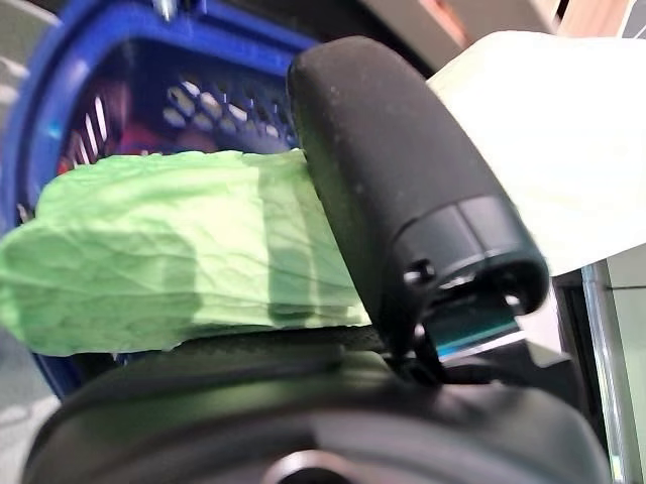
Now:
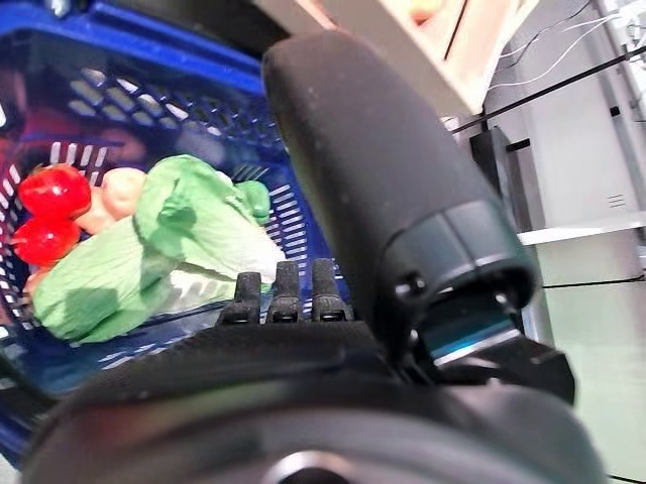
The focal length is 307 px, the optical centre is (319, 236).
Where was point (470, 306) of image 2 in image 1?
on the gripper
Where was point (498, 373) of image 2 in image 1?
on the gripper
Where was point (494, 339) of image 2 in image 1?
on the gripper
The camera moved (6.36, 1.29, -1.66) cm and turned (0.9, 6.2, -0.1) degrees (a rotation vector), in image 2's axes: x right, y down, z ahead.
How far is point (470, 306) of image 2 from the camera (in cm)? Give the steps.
Same point in image 1: it moves with the camera, so can't triangulate
Depth ≈ 5.7 cm
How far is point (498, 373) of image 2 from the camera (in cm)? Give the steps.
Same point in image 1: it moves with the camera, so can't triangulate
Depth ≈ 5.5 cm
